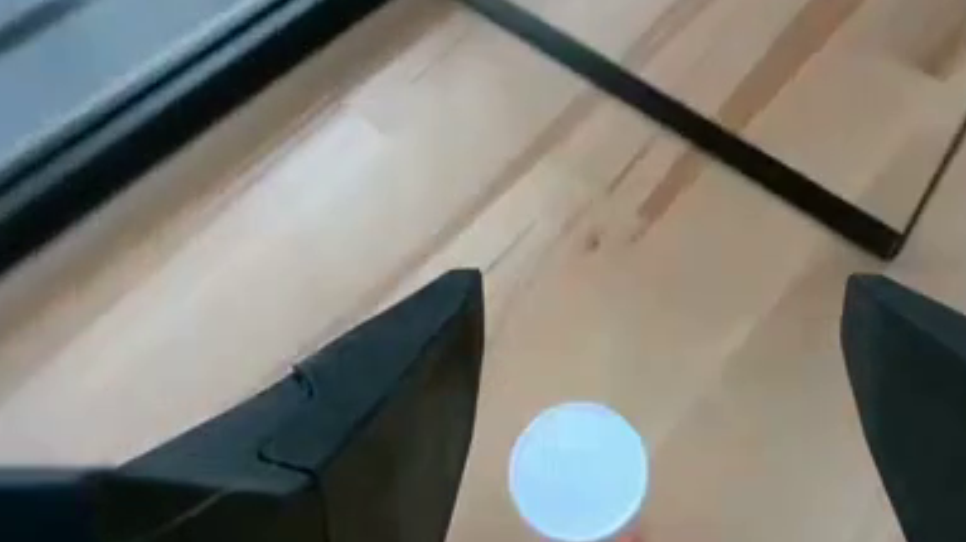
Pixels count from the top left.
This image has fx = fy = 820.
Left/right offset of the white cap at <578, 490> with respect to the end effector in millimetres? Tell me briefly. Should be 15 millimetres left.
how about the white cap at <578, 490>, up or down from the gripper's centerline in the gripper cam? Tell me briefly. In the picture, down.
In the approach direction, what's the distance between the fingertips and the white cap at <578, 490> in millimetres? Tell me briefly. 23 millimetres from the fingertips.
